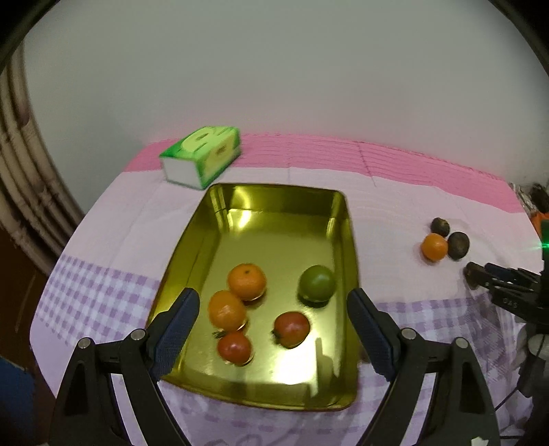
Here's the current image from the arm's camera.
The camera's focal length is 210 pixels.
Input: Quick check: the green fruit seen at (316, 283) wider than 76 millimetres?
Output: No
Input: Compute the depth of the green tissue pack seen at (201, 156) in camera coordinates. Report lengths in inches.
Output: 12.0
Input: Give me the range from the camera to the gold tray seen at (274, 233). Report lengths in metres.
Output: 0.269
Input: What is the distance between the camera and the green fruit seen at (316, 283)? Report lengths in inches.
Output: 7.5
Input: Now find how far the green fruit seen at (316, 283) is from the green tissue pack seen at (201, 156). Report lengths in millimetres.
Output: 253
